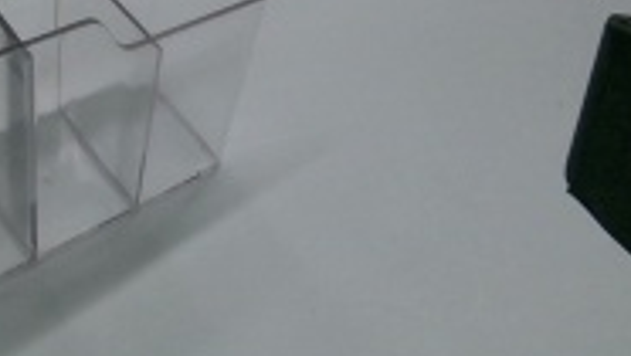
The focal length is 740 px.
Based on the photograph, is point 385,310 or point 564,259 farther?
point 564,259

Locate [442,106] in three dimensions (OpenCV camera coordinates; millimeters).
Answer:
(55, -32, 344)

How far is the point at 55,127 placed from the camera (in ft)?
0.635

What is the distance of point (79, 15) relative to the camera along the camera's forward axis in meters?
0.233

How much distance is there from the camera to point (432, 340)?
0.266m

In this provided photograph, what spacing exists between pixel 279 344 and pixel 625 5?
299mm

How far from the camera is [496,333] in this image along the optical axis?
275 mm

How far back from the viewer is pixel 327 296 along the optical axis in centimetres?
26.5

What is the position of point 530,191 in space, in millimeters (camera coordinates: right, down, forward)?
(85, 4, 324)

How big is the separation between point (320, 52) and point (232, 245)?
0.392ft

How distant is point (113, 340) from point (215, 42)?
0.326 ft

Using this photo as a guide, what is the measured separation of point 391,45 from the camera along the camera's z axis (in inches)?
14.30

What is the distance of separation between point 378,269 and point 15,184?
0.136 metres

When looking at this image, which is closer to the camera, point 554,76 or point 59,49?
point 59,49

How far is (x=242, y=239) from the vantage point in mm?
270

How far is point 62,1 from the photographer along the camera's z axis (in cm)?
23.6

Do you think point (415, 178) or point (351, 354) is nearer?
point (351, 354)
